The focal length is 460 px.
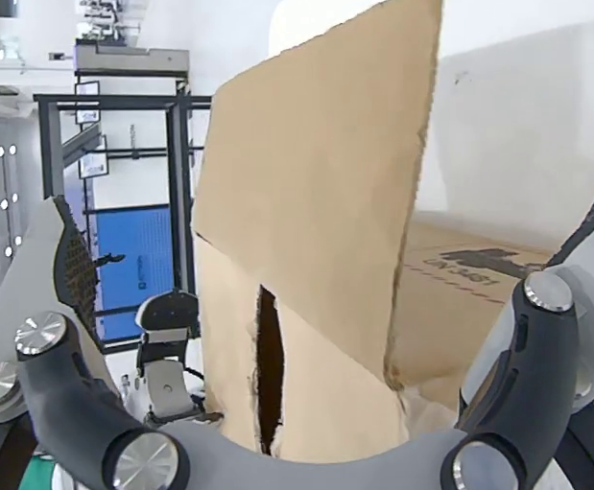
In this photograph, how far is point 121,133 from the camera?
3.802 meters

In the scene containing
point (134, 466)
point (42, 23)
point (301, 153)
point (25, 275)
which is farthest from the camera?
point (42, 23)

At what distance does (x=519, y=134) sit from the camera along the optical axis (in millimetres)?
266

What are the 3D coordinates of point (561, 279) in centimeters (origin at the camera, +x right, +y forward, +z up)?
(4.8, 8.4, -0.7)

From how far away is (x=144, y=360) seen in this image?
471 millimetres

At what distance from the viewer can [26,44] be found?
16.279 feet

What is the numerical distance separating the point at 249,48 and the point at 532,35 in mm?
2832

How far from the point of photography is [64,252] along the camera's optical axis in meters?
0.107

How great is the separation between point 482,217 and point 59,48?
5962 mm

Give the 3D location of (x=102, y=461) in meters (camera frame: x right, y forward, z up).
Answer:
(-0.027, 0.070, -0.029)

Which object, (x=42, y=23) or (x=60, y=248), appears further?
(x=42, y=23)

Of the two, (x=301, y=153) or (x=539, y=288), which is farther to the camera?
(x=301, y=153)

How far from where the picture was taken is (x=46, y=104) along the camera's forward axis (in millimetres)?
1180

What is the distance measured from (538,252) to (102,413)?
24.5cm

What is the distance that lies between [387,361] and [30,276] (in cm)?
8.9

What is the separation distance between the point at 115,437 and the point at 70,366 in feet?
0.057

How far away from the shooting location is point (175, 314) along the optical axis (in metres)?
0.464

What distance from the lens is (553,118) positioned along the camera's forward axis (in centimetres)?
24.1

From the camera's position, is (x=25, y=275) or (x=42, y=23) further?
(x=42, y=23)

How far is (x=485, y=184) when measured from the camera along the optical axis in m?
0.301

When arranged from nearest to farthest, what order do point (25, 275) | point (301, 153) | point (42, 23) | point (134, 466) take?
point (134, 466)
point (25, 275)
point (301, 153)
point (42, 23)

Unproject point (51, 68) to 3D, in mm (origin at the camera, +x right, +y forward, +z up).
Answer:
(-2843, 5052, 1942)

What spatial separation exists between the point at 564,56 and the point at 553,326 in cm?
21.1
